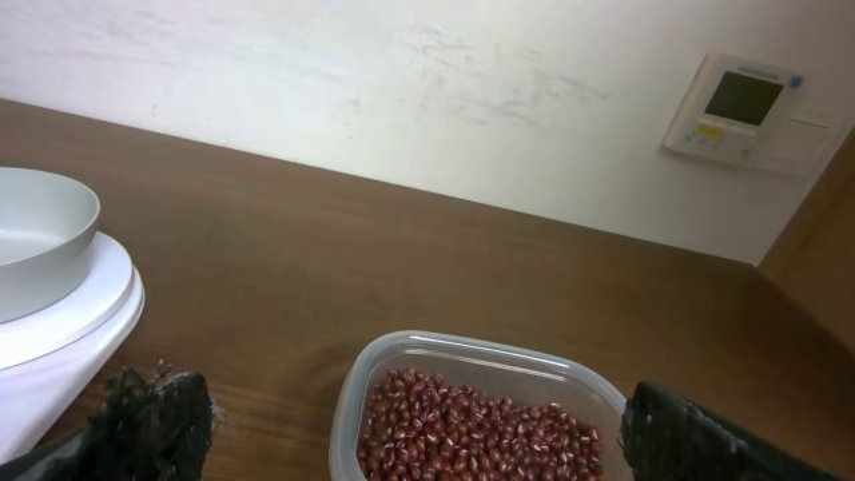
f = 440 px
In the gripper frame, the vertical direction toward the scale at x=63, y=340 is down.
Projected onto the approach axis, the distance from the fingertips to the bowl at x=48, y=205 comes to 20.1 cm.
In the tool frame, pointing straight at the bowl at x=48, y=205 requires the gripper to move down.
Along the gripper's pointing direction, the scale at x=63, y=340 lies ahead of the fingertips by 12.6 cm.
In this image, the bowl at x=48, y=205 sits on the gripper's left.
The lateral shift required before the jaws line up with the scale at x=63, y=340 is 20.7 cm left.
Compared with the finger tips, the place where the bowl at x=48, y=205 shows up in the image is higher.
